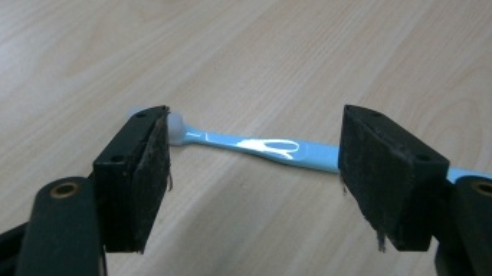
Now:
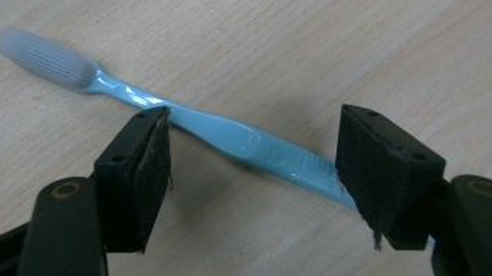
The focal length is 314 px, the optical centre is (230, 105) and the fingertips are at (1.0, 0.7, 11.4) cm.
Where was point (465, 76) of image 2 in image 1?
[427, 88]
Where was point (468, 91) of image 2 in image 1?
[434, 96]
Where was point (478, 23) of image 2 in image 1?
[416, 59]
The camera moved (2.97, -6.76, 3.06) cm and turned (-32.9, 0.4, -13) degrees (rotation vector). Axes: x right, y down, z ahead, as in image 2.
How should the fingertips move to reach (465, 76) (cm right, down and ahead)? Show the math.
In image 1: (427, 88)
Lens distortion: small
Without the rotation = (427, 88) rotated by (32.9, -0.4, 13) degrees = (480, -61)
Shift in y = -61 − 76 = -137 px
Pixels from centre = -61 − 105 = -166 px
Depth = (focal length × move down − pixels from centre × move ahead) ÷ shift = (314 × (-6.76) − (-166) × 3.06) ÷ (-137) = (-2122.64 − (-507.96)) ÷ (-137) = -1614.68 ÷ (-137) = 11.8 cm
Right of the camera = (x − centre x) × depth ÷ focal length = (465 − 230) × 11.8 ÷ 314 = 8.8 cm
Down from the camera = (y − centre y) × depth ÷ focal length = (76 − 105) × 11.8 ÷ 314 = -1.1 cm
Offset = (right, down, depth) − fingertips = (8.8, -1.1, 11.8) − (1.0, 0.7, 11.4) = (7.8, -1.8, 0.4) cm
Between the fingers? no
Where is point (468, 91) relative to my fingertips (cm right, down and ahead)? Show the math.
In image 1: (434, 96)
Lens distortion: small
Without the rotation = (434, 96) rotated by (32.9, -0.4, 13) degrees = (481, -49)
Shift in y = -49 − 91 = -140 px
Pixels from centre = -49 − 105 = -154 px
Depth = (focal length × move down − pixels from centre × move ahead) ÷ shift = (314 × (-6.76) − (-154) × 3.06) ÷ (-140) = (-2122.64 − (-471.24)) ÷ (-140) = -1651.4 ÷ (-140) = 11.8 cm
Right of the camera ≈ 9.1 cm
Down from the camera ≈ -0.5 cm
Offset = (right, down, depth) − fingertips = (9.1, -0.5, 11.8) − (1.0, 0.7, 11.4) = (8.1, -1.2, 0.4) cm
Between the fingers? no
